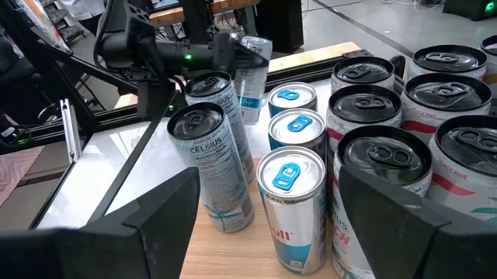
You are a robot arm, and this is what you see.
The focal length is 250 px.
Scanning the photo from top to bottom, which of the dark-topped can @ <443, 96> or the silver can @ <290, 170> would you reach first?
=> the dark-topped can
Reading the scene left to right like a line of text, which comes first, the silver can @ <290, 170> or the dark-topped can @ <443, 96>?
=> the silver can
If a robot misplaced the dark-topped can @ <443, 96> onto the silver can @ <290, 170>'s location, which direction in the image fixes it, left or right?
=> right
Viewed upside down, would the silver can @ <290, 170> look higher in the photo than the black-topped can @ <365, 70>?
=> yes
